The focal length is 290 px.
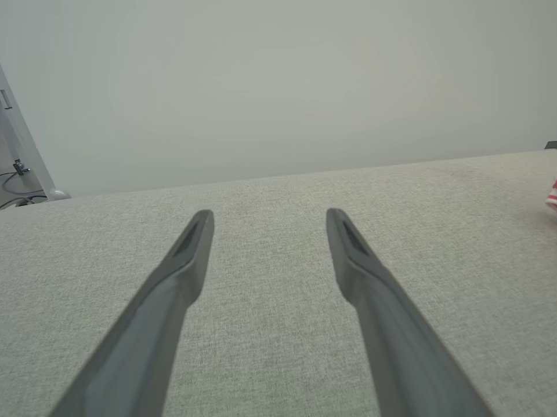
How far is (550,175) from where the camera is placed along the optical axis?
359 mm

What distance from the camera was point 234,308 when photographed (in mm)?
189

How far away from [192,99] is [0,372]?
1.328 feet

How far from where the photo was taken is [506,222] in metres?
0.271

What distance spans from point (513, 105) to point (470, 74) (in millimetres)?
139

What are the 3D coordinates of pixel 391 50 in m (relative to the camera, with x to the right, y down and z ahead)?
(0.188, -0.264, 0.471)

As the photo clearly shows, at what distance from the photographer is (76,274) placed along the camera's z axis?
21.2 cm

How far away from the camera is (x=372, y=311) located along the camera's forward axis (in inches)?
2.91

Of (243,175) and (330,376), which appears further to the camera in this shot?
(243,175)

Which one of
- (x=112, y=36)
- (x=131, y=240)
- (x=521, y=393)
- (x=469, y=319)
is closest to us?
(x=521, y=393)

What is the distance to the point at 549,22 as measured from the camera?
0.500 metres

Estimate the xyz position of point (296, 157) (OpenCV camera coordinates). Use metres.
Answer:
(0.034, -0.097, 0.537)

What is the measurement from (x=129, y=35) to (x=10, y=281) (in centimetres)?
35.3

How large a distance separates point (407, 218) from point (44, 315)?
305 millimetres

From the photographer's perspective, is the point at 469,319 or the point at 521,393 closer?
the point at 521,393

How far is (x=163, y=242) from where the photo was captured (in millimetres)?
242

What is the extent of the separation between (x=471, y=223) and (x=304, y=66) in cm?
33.2

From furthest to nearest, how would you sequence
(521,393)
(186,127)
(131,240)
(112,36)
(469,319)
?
(186,127) → (112,36) → (131,240) → (469,319) → (521,393)

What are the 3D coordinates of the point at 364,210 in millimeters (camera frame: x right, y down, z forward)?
(84, 2, 285)

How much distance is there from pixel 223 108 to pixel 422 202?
33.2 centimetres

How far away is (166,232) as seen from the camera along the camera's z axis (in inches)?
10.04

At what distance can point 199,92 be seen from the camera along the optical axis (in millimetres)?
441

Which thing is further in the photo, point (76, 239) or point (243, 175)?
point (243, 175)
